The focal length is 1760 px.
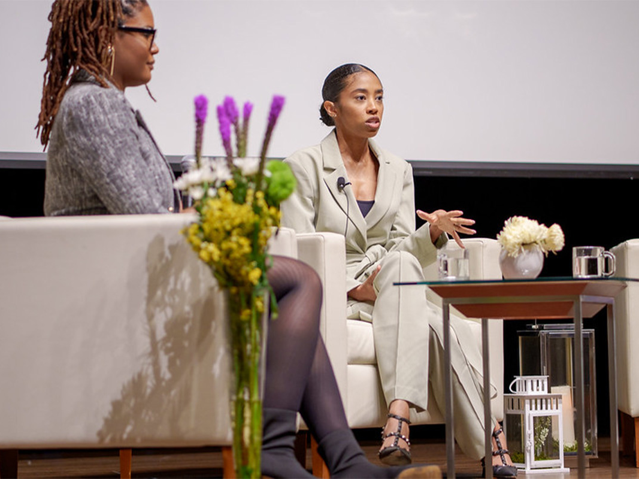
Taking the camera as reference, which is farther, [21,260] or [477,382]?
[477,382]

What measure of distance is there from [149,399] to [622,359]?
2.88 m

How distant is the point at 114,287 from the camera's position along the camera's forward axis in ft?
11.8

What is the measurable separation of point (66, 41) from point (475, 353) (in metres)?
1.89

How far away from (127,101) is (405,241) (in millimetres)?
2068

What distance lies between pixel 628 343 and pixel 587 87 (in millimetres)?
2169

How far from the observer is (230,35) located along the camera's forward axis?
24.2ft

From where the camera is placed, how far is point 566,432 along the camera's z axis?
5.90 metres

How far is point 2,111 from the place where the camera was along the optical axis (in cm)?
696

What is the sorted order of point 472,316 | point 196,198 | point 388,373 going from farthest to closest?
point 388,373, point 472,316, point 196,198

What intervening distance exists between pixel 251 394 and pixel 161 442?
68 centimetres

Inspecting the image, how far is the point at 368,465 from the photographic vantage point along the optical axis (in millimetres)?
3455

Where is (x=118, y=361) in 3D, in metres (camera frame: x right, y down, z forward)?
(-0.41, 0.25, 3.59)

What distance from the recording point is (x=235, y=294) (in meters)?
2.96

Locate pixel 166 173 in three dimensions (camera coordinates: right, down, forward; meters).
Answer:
(-0.35, -0.15, 3.96)

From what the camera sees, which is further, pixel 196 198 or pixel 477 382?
pixel 477 382

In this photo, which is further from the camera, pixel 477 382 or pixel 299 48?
pixel 299 48

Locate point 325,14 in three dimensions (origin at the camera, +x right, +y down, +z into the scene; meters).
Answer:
(0.03, -0.96, 7.51)

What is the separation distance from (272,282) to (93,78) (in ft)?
2.42

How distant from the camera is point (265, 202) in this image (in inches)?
121

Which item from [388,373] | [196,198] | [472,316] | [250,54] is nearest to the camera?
[196,198]

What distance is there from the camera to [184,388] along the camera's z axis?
3552mm

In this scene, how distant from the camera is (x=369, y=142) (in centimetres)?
646
